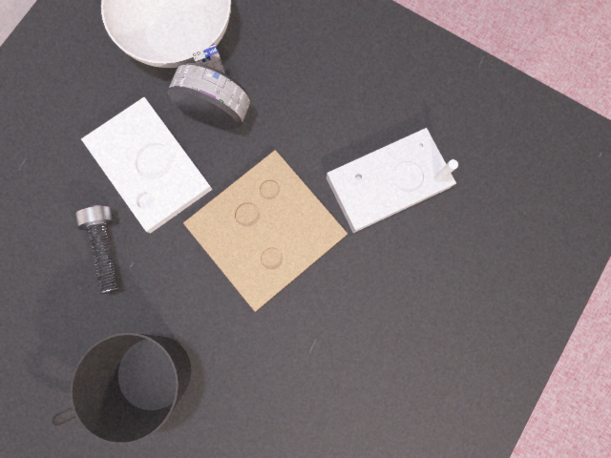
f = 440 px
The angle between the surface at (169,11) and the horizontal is 0°.
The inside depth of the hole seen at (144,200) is 0.4 in.
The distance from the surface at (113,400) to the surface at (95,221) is 7.3 in.
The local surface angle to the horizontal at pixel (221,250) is 0°.
